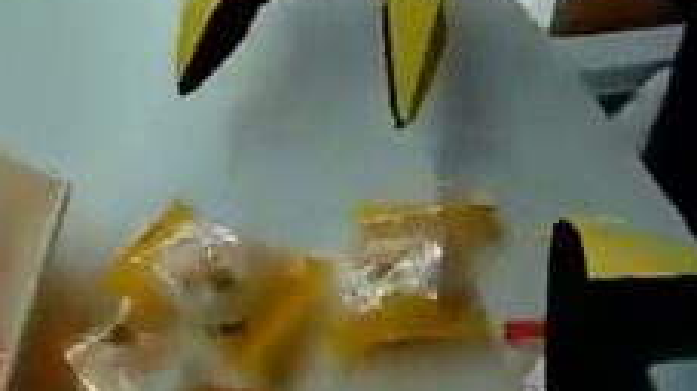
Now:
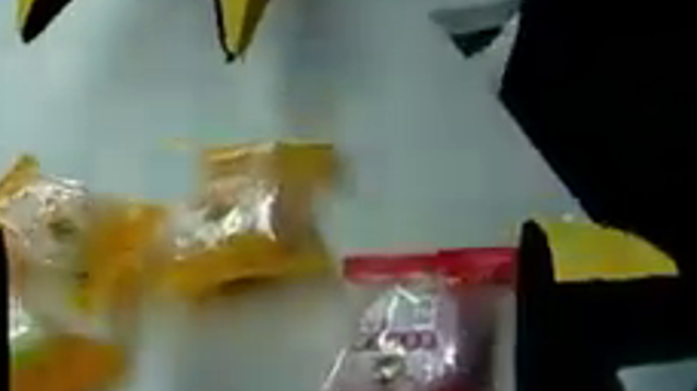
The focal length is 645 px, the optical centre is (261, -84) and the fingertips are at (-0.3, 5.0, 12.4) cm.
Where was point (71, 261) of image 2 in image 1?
[227, 311]
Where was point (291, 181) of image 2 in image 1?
[455, 244]
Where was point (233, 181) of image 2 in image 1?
[398, 242]
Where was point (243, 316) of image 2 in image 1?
[403, 376]
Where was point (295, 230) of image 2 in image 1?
[457, 293]
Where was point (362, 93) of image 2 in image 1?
[521, 157]
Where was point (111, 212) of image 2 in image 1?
[274, 265]
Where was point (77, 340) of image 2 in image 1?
out of view
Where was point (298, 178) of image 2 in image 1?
[461, 241]
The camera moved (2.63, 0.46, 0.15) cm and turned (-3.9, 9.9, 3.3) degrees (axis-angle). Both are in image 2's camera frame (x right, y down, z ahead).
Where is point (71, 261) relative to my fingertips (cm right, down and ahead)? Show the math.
Match in image 1: (227, 311)
Lens distortion: too large to triangulate
Estimated depth ≈ 16.1 cm
Right of the camera ≈ -5.5 cm
Down from the camera ≈ 9.9 cm
From the fingertips = (right, down, depth) − fingertips = (-5.5, 9.9, 16.1) − (-0.3, 5.0, 12.4) = (-5.2, 4.9, 3.7) cm
Would closing now pinch that exact spot? no
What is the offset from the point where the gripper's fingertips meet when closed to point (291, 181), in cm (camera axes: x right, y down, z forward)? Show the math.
Match in image 1: (455, 244)
Lens distortion: too large to triangulate
Estimated depth ≈ 19.0 cm
Right of the camera ≈ 1.0 cm
Down from the camera ≈ 8.3 cm
From the fingertips = (right, down, depth) − fingertips = (1.0, 8.3, 19.0) − (-0.3, 5.0, 12.4) = (1.3, 3.3, 6.6) cm
Would closing now pinch that exact spot? no
